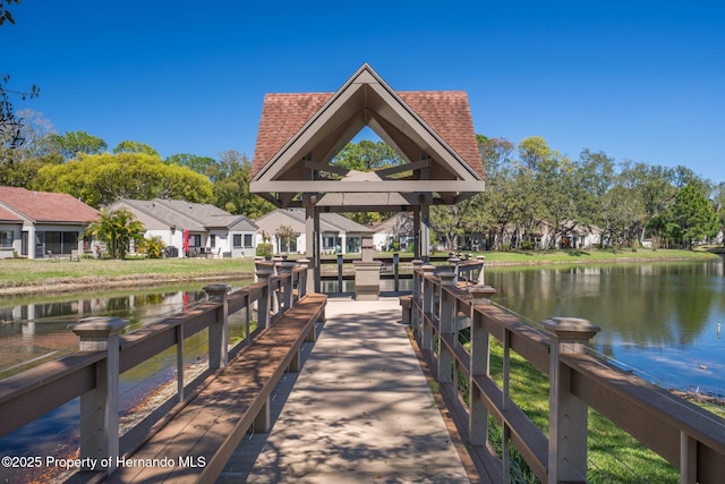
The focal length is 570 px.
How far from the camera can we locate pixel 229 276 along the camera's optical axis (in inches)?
1305

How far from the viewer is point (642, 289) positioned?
29281 millimetres

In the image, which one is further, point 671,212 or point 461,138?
point 671,212

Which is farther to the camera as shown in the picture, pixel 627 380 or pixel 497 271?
pixel 497 271

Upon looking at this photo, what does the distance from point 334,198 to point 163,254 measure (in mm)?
31205

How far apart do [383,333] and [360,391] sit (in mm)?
3427

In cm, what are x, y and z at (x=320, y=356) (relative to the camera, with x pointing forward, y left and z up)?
(787, 59, -158)

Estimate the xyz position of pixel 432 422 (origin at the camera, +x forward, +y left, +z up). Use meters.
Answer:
(5.20, -0.64, -1.65)

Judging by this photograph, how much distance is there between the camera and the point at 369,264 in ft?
44.3

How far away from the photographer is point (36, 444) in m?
7.17

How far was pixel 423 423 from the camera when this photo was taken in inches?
203

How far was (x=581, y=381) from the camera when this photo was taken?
2.45 meters

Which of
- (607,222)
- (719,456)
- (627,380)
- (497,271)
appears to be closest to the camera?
(719,456)

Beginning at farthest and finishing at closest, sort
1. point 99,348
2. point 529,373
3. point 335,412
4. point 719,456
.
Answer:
point 529,373, point 335,412, point 99,348, point 719,456

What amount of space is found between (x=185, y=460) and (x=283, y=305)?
6.36 meters

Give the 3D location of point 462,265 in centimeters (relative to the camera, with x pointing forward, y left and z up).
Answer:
(1297, -229, -54)

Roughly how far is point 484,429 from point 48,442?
5697mm

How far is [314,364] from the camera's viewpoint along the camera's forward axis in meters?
7.42

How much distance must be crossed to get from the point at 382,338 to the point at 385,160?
6332 cm

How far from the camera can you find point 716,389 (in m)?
11.2

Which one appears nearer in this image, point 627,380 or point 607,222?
point 627,380

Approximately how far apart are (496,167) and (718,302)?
36465mm

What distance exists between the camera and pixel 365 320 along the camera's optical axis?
36.0 ft
